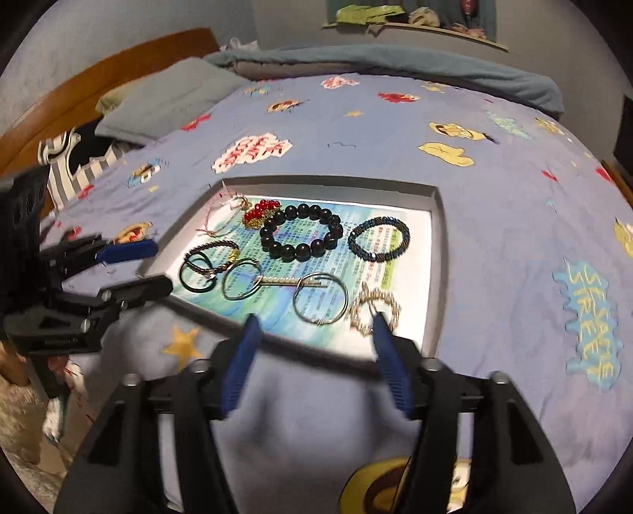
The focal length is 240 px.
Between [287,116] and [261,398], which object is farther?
[287,116]

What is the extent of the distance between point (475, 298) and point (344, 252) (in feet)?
0.433

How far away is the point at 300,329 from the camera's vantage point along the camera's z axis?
18.8cm

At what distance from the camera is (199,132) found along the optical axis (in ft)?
1.906

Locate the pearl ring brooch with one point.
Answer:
[374,308]

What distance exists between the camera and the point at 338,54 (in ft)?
2.662

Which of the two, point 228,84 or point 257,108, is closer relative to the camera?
point 257,108

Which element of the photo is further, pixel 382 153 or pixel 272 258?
pixel 382 153

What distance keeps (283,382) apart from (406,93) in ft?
2.697

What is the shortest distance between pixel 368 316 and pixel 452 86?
1.069m

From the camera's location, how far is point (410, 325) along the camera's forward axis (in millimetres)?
171

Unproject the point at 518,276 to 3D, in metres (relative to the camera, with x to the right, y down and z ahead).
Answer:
(0.204, 0.017, 0.177)

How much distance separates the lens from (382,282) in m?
0.203

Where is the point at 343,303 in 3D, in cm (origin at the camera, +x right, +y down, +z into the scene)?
(2.5, 3.6, 19.8)

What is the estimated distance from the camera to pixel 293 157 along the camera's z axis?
39.1 centimetres

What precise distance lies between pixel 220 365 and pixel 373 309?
0.138 m

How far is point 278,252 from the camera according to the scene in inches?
9.49

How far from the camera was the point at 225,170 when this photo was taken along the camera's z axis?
0.404 m
